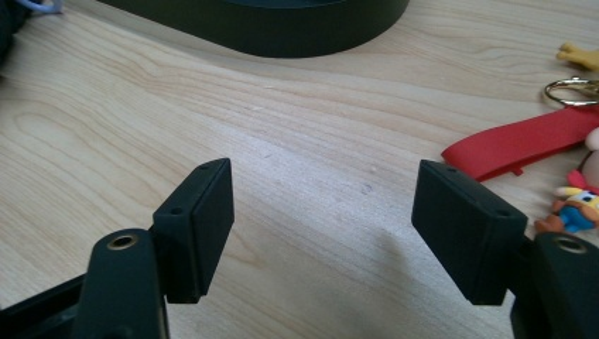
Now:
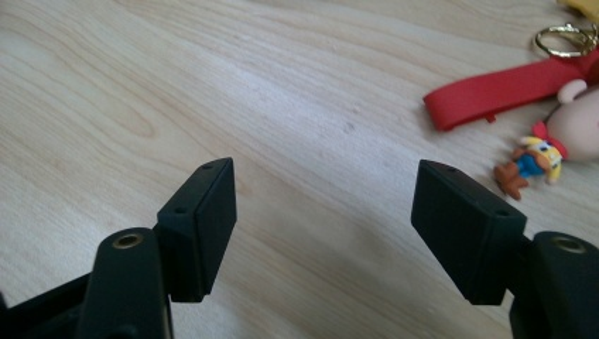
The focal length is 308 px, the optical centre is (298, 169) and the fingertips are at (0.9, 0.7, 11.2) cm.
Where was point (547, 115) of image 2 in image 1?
[580, 164]
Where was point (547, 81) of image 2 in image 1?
[568, 130]
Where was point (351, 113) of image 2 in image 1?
[367, 174]
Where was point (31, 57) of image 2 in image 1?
[52, 136]
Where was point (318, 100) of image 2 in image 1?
[332, 163]
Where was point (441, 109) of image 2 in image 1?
[461, 164]
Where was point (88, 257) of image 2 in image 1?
out of view
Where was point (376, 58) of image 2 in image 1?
[387, 120]
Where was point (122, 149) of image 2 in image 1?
[129, 221]
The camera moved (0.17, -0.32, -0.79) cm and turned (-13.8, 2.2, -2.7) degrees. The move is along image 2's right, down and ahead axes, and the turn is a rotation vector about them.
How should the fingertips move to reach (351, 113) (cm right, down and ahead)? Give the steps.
Match in image 1: (367, 174)
Lens distortion: small
Without the rotation = (367, 174) rotated by (13.8, -2.2, 2.7) degrees = (358, 102)
Parallax in y = 102 − 113 = -11 px
Pixels from centre = 102 − 169 = -67 px
Depth = (focal length × move down − pixels from centre × move ahead) ÷ parallax = (308 × (-0.32) − (-67) × (-0.79)) ÷ (-11) = (-98.56 − 52.93) ÷ (-11) = -151.49 ÷ (-11) = 13.8 cm
Right of the camera = (x − centre x) × depth ÷ focal length = (351 − 298) × 13.8 ÷ 308 = 2.4 cm
Down from the camera = (y − centre y) × depth ÷ focal length = (113 − 169) × 13.8 ÷ 308 = -2.5 cm
Offset = (right, down, depth) − fingertips = (2.4, -2.5, 13.8) − (0.9, 0.7, 11.2) = (1.5, -3.2, 2.6) cm
If I closed now, would that point be between the fingertips? no
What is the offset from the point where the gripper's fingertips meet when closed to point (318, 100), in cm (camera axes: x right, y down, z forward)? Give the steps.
Match in image 1: (332, 163)
Lens distortion: small
Without the rotation = (332, 163) rotated by (13.8, -2.2, 2.7) degrees = (323, 89)
Parallax in y = 89 − 100 = -11 px
Pixels from centre = 89 − 169 = -80 px
Depth = (focal length × move down − pixels from centre × move ahead) ÷ parallax = (308 × (-0.32) − (-80) × (-0.79)) ÷ (-11) = (-98.56 − 63.2) ÷ (-11) = -161.76 ÷ (-11) = 14.7 cm
Right of the camera = (x − centre x) × depth ÷ focal length = (318 − 298) × 14.7 ÷ 308 = 1.0 cm
Down from the camera = (y − centre y) × depth ÷ focal length = (100 − 169) × 14.7 ÷ 308 = -3.3 cm
Offset = (right, down, depth) − fingertips = (1.0, -3.3, 14.7) − (0.9, 0.7, 11.2) = (0.1, -4.0, 3.5) cm
If I closed now, would that point be between the fingertips? no
